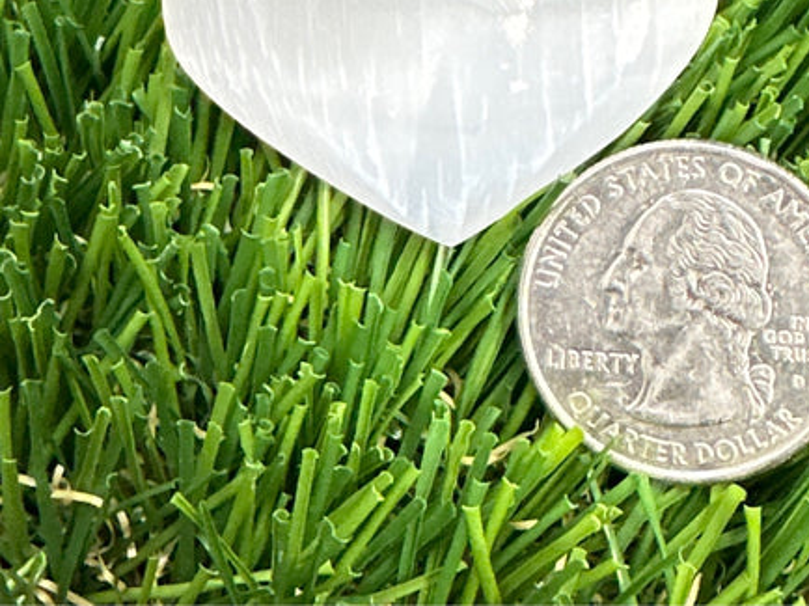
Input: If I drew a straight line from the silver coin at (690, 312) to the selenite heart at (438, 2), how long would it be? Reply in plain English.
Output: The silver coin at (690, 312) and the selenite heart at (438, 2) are 28 millimetres apart.
